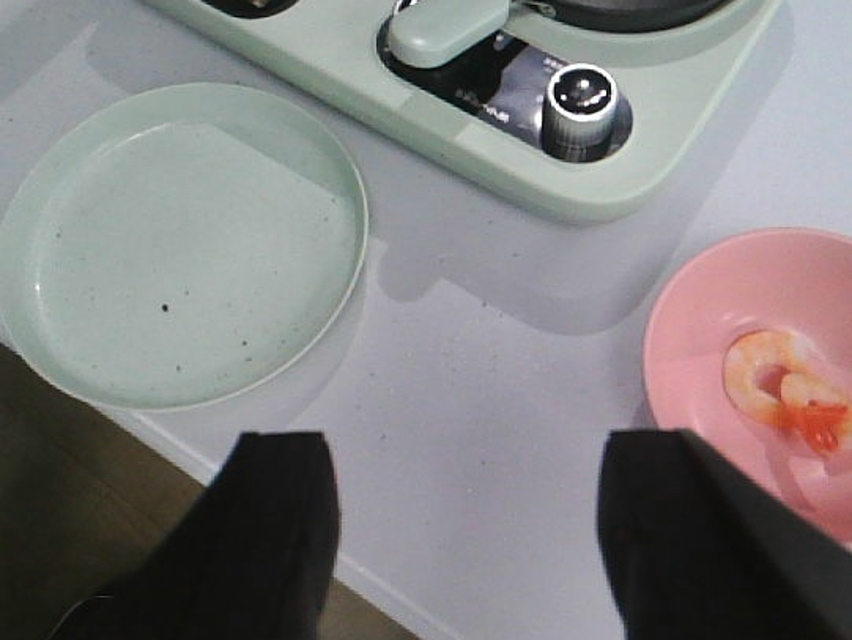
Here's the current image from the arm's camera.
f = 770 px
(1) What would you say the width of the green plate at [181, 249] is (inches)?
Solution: approximately 7.3in
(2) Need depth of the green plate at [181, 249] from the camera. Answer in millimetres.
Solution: approximately 404mm
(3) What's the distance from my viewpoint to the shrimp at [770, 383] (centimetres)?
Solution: approximately 35.2cm
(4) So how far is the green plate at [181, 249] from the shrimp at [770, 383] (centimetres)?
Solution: approximately 29.5cm
